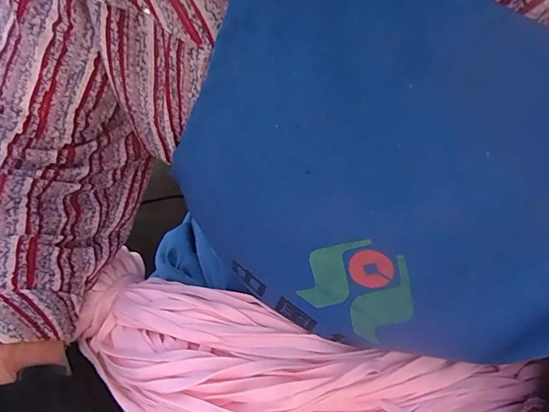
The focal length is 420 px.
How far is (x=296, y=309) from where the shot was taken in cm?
26.3

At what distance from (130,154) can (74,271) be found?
9.0 cm

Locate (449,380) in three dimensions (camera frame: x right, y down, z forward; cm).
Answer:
(11.0, 11.0, 24.5)

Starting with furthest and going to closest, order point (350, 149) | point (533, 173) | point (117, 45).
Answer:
point (117, 45), point (350, 149), point (533, 173)

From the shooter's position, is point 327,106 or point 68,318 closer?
point 327,106

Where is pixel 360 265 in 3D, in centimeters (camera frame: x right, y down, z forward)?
(4.9, 3.5, 23.3)

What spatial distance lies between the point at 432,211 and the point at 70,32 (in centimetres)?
20.5

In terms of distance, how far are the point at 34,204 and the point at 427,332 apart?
24.8 cm

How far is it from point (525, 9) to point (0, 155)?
0.915 ft

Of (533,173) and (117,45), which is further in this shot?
(117,45)

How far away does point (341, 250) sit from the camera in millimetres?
233

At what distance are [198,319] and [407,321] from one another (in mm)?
135

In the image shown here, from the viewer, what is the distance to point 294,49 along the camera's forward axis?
0.608 feet

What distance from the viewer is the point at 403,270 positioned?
22.1 cm

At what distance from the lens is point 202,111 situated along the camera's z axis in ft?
0.733

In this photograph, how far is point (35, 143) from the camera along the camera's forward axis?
0.878 ft

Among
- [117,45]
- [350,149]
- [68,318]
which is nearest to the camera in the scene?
[350,149]

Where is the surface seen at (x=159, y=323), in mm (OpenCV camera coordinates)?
(-75, 78, 275)

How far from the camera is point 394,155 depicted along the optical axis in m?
0.187

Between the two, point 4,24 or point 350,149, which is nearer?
point 350,149

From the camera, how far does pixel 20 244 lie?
9.96 inches

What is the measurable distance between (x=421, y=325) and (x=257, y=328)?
0.107m

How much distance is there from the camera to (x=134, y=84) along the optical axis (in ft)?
0.785
